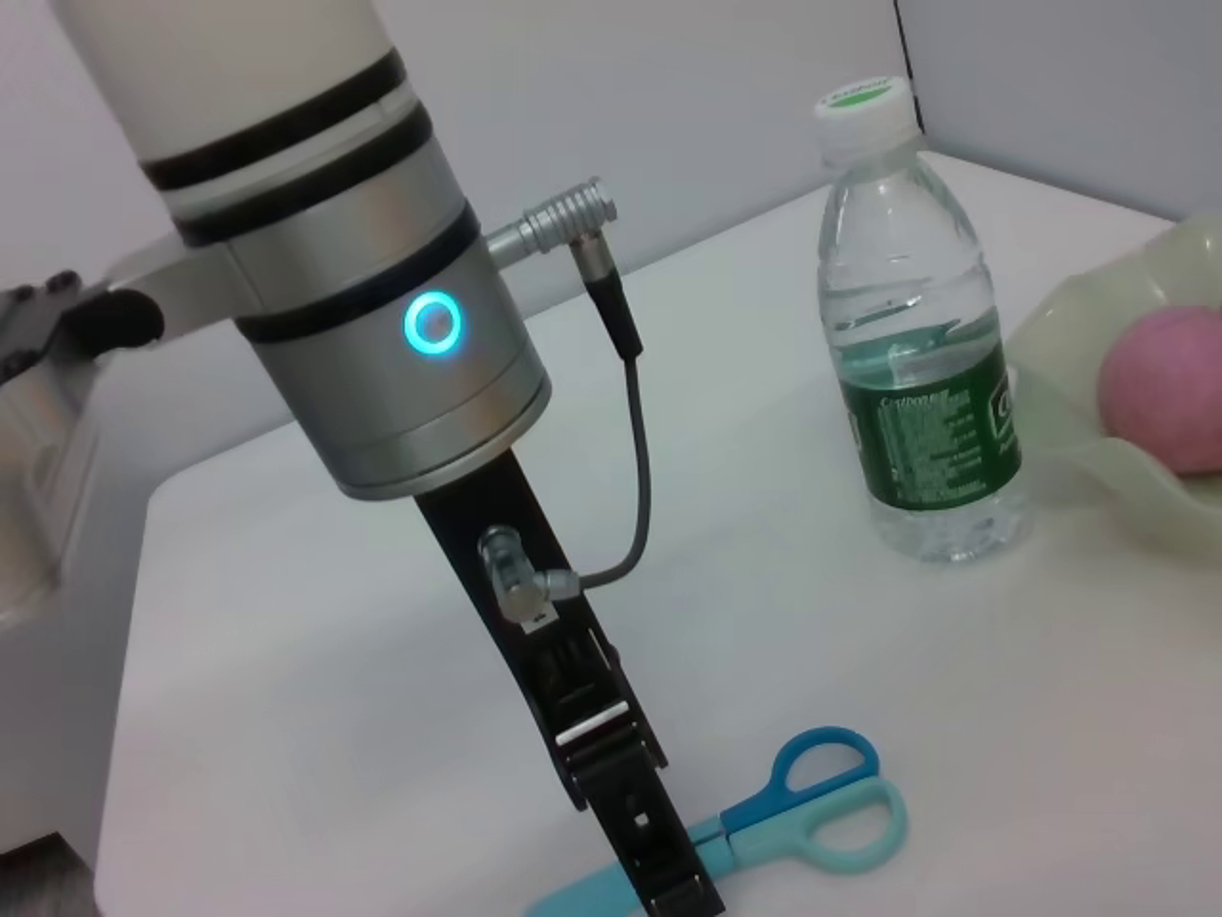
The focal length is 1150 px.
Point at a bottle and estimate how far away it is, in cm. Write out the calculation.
Pixel: (921, 325)
Edges: (852, 84), (971, 558)
Apparent size = sqrt((971 - 852)**2 + (558 - 84)**2) = 489 px
Real size ~ 17.9 cm
Distance from the camera = focal length * real size / apparent size = 1150 * 17.9 / 489 = 42.1 cm
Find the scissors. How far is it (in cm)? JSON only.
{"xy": [812, 820], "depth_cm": 35.9}
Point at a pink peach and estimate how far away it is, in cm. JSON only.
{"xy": [1165, 383], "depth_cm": 41.8}
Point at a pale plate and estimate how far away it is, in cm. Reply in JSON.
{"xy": [1062, 363], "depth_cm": 46.3}
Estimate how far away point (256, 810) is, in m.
0.459
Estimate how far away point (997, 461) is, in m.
0.419
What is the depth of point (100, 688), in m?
0.838
